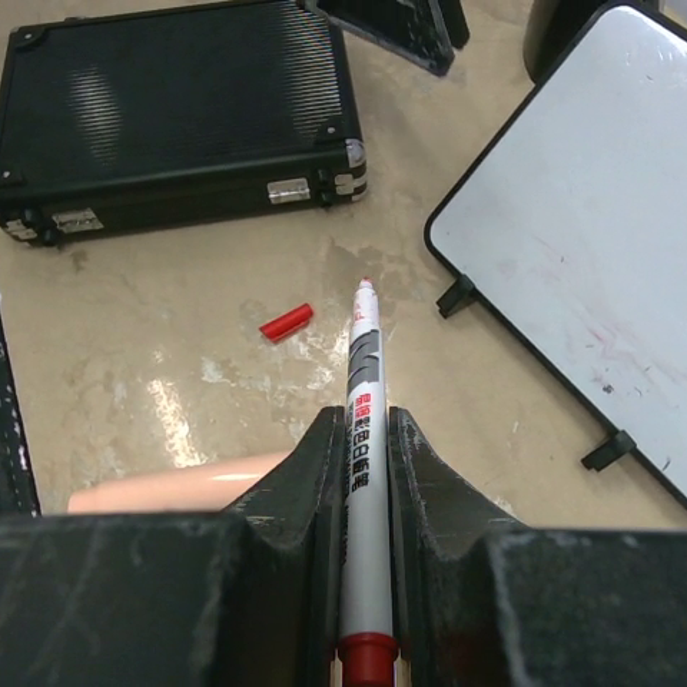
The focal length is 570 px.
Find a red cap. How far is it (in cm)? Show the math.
Pixel: (296, 318)
Endpoints: (265, 336), (312, 311)
Size in pixels = √((312 − 265)² + (336 − 311)²) = 53 px
Physical size ≈ 4.0 cm
Depth = focal length × physical size ÷ size in pixels = 570 × 4.0 ÷ 53 = 43.0 cm
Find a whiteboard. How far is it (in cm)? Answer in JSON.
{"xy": [634, 222], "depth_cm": 36.1}
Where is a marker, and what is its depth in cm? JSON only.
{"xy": [367, 614], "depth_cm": 9.2}
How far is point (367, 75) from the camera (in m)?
0.55
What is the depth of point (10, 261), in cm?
46.5
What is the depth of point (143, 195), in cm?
43.2
